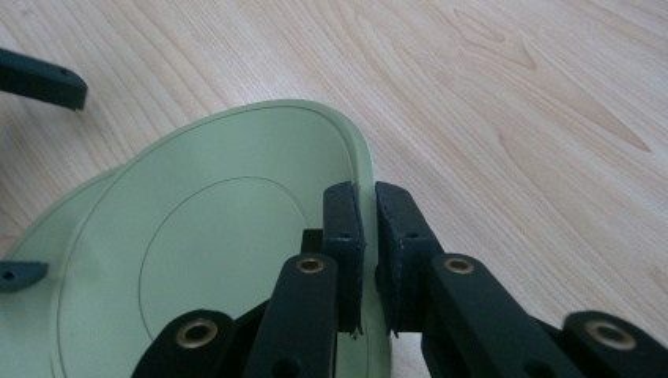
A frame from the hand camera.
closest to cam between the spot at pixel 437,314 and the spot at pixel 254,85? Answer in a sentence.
The spot at pixel 437,314 is closest.
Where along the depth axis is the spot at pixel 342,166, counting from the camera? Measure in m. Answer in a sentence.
The camera is 0.154 meters from the spot at pixel 342,166.
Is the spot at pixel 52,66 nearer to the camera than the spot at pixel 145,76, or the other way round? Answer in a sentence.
I'd say the spot at pixel 52,66.
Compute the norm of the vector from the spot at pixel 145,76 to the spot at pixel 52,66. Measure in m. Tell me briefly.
Just about 0.047 meters.
